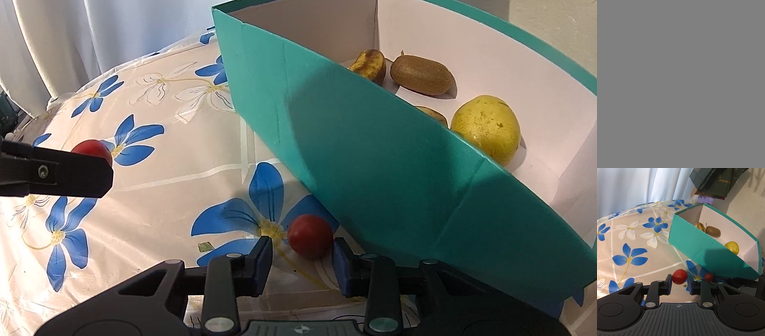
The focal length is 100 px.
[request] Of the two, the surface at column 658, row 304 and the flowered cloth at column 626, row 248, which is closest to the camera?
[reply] the surface at column 658, row 304
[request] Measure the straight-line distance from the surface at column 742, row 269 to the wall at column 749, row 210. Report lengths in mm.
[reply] 485 mm
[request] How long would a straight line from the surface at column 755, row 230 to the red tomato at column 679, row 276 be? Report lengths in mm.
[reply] 623 mm
